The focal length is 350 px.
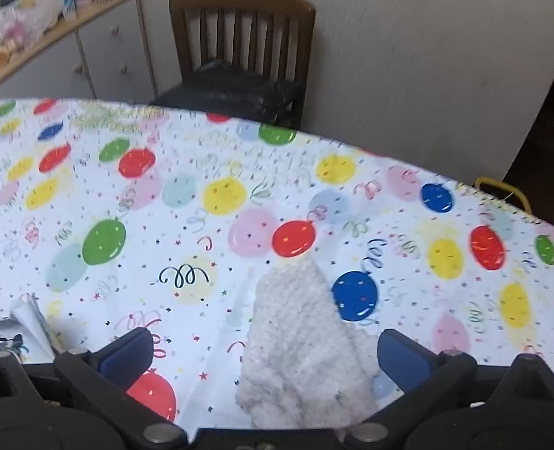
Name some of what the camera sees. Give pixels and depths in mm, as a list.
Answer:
- fluffy white cloth (303, 348): 217 mm

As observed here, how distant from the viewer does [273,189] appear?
1.108ft

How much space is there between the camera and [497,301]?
0.27 metres

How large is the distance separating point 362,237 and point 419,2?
793 millimetres

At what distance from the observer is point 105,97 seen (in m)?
0.90

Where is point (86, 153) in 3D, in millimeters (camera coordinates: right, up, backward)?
(-225, 89, -371)

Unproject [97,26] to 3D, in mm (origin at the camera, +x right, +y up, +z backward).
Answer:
(-479, 551, -760)

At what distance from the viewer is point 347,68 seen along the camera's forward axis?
37.36 inches

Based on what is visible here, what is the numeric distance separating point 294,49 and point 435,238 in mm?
764

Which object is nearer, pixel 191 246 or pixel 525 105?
pixel 191 246

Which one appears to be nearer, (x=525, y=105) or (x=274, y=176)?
(x=274, y=176)

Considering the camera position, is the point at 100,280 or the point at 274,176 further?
the point at 274,176

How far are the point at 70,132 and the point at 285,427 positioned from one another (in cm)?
43.4

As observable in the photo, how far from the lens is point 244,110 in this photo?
0.85 m

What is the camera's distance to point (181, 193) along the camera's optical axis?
0.33m

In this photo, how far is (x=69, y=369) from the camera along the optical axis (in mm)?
71

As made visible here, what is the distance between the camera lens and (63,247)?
0.947ft

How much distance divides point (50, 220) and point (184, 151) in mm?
163
